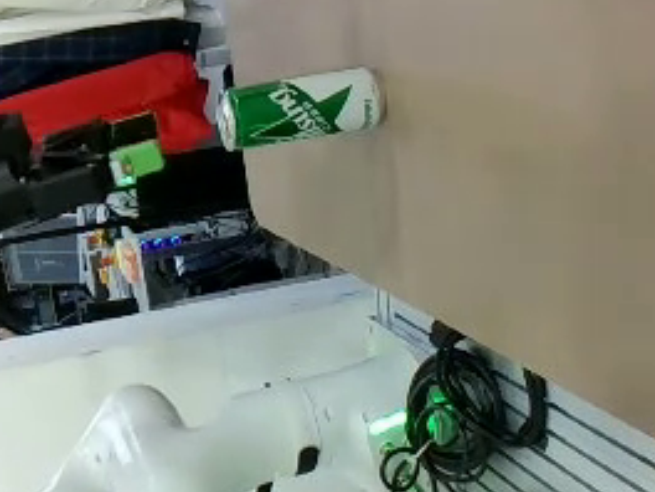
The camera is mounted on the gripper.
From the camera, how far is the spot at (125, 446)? Around 0.96 meters.
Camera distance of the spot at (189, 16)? Around 2.02 meters.
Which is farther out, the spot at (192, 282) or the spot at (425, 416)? The spot at (192, 282).
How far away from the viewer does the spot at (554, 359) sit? Around 0.57 meters.
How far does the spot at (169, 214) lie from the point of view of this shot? Around 3.39 meters.
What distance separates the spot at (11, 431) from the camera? Around 1.98 meters.
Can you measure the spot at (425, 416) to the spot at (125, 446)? Around 0.34 meters.
